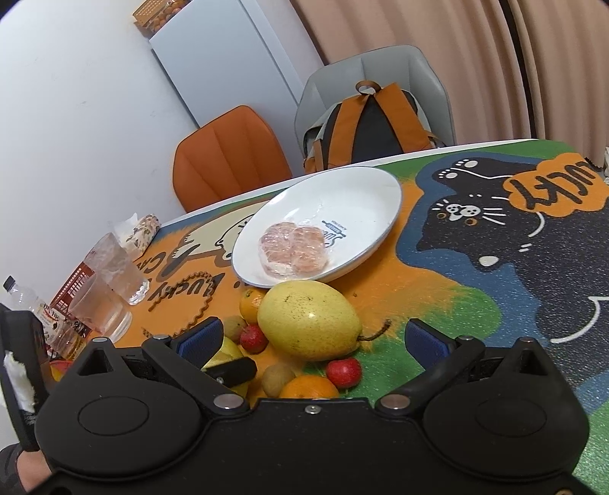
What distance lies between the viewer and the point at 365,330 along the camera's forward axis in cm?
22.5

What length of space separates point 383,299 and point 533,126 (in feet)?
5.114

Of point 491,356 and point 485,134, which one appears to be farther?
point 485,134

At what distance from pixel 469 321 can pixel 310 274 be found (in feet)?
0.518

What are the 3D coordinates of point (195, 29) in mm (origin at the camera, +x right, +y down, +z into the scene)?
(-480, -906, 823)

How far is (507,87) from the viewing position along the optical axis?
988 millimetres

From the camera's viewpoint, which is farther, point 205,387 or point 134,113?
point 134,113

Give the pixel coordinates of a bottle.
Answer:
(22, 300)

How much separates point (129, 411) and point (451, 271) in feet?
0.804

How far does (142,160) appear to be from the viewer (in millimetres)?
943

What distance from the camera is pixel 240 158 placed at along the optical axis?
1086 millimetres

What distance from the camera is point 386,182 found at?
1.028 ft

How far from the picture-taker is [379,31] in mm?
1052

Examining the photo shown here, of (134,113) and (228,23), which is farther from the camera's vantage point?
(134,113)

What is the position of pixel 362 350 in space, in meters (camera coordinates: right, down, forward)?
(0.039, 0.078, 0.211)

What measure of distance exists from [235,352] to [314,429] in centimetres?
17.9

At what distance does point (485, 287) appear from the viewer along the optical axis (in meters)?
0.200

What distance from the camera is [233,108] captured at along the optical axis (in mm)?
1041
